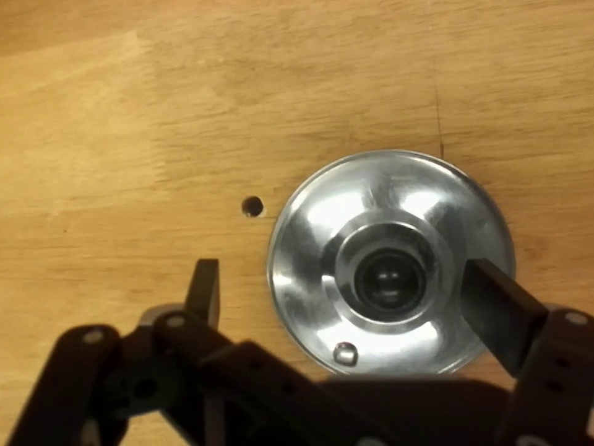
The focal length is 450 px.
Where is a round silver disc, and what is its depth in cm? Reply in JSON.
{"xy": [388, 217], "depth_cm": 17.2}
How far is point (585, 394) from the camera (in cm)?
8.3
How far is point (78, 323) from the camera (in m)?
0.219
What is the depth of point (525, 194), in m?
0.178
